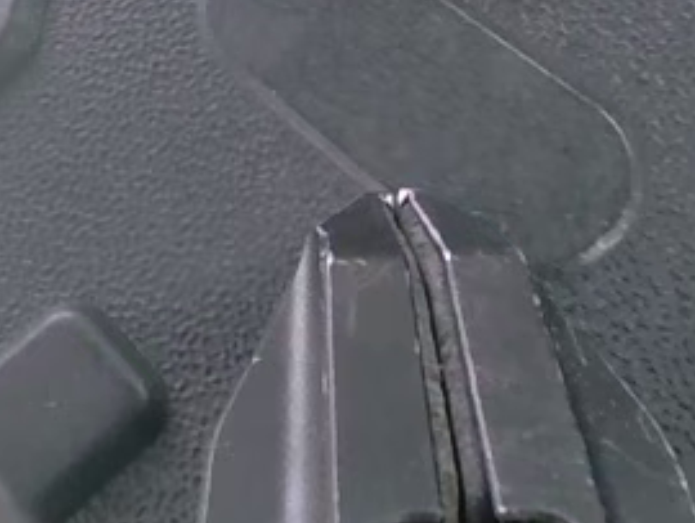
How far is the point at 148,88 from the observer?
0.13m

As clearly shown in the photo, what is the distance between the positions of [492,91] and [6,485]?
73 millimetres

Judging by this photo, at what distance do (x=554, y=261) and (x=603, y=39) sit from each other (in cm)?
3.1

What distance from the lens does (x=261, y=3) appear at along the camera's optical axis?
0.13 meters

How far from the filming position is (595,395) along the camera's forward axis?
7.3 centimetres

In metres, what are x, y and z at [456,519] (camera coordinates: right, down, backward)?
(0.006, 0.015, -0.062)

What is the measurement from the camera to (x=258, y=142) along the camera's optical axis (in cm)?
12.4

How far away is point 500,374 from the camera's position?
0.227ft

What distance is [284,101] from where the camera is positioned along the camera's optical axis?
0.12 m

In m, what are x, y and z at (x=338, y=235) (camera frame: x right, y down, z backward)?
(-0.001, -0.002, -0.093)

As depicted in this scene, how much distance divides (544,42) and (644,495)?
0.07 metres

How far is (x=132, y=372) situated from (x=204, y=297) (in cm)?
1.2

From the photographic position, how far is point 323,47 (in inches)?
4.89

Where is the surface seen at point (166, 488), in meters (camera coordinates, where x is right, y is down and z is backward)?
(-0.019, 0.024, -0.110)

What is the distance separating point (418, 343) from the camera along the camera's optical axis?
0.07m

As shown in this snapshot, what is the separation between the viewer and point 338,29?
0.409ft

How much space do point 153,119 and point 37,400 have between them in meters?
0.04

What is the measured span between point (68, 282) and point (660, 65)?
2.99 inches
